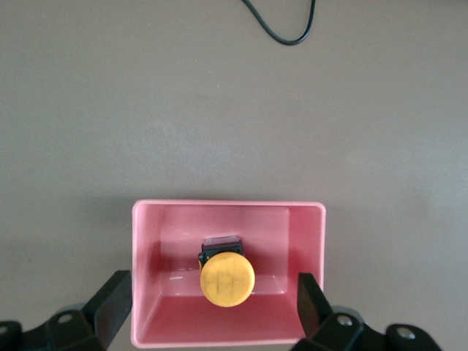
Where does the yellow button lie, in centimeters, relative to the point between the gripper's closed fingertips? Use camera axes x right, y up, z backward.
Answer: (0.6, -0.8, -3.3)
